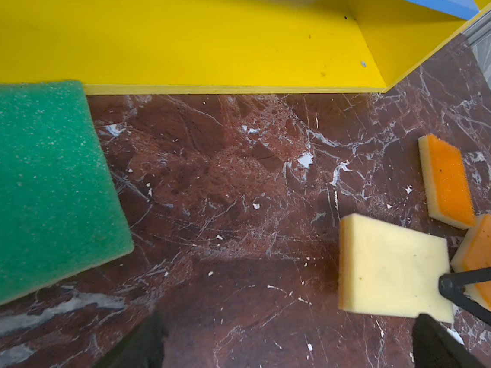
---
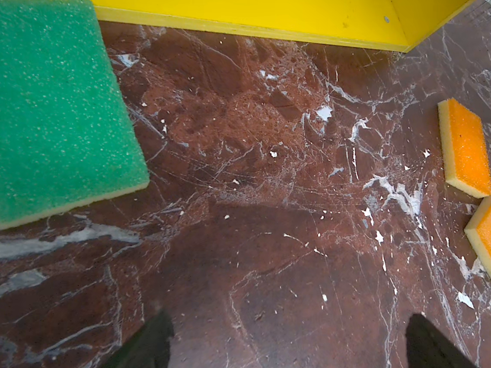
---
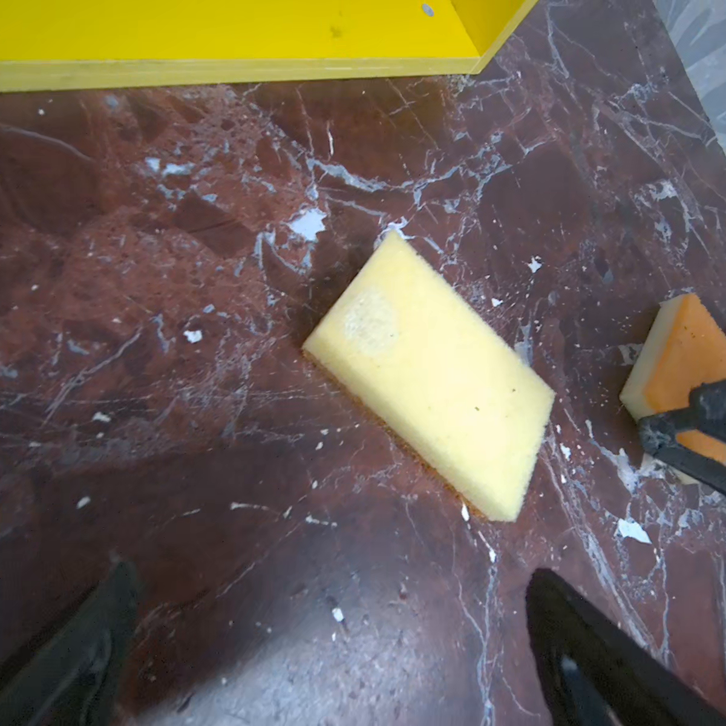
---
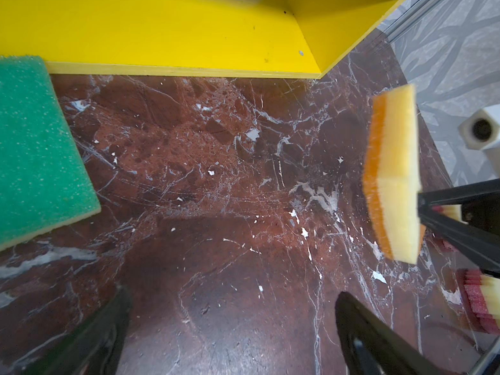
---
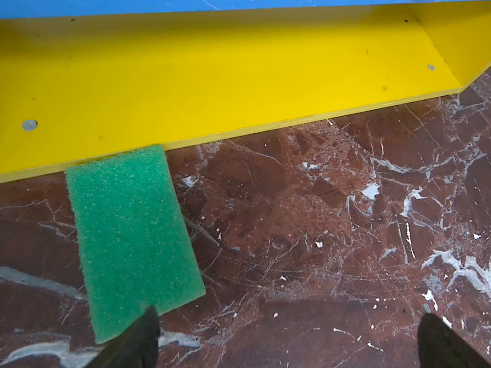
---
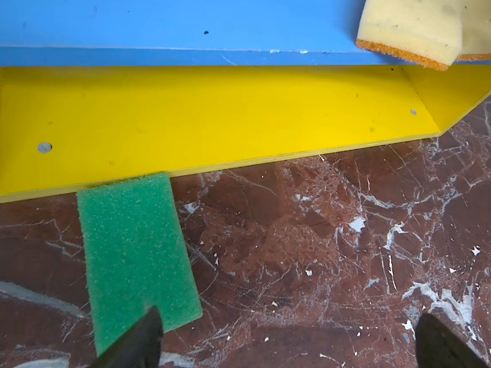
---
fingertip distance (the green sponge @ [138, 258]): 169 mm.
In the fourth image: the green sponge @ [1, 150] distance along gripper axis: 67 mm.
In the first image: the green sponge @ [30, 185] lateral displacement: Left 145 mm.
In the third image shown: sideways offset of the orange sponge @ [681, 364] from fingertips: Right 234 mm.
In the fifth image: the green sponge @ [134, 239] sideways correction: Left 106 mm.
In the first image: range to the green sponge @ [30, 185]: 167 mm.
